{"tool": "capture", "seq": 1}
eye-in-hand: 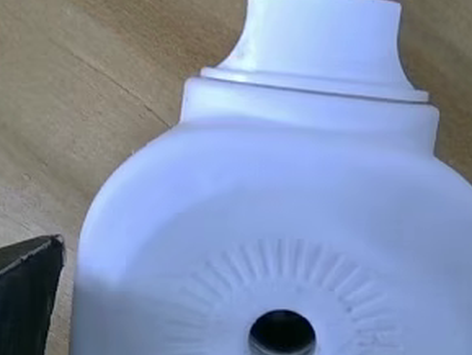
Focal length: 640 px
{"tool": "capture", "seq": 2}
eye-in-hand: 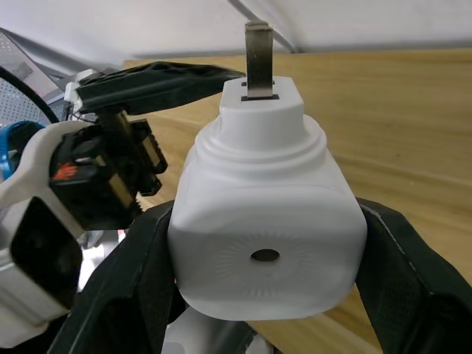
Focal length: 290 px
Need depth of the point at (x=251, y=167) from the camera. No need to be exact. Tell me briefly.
Its depth is about 3 inches.
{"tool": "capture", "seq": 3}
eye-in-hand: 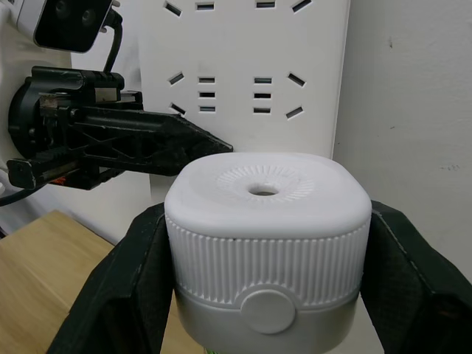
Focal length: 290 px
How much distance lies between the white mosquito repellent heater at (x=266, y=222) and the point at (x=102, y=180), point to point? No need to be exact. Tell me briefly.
Estimated: 4 inches.
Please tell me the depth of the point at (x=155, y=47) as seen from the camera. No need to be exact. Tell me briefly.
5 inches, roughly.
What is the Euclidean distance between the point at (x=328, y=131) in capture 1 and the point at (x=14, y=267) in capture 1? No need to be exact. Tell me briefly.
My estimate is 2 inches.
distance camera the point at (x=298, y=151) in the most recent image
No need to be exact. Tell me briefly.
The point at (x=298, y=151) in the most recent image sits about 5 inches away.
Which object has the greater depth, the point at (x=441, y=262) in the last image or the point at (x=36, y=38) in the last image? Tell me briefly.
My answer is the point at (x=36, y=38) in the last image.
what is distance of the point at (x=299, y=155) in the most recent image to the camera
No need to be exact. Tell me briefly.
Approximately 4 inches.
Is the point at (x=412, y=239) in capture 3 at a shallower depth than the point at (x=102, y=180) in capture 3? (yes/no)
yes
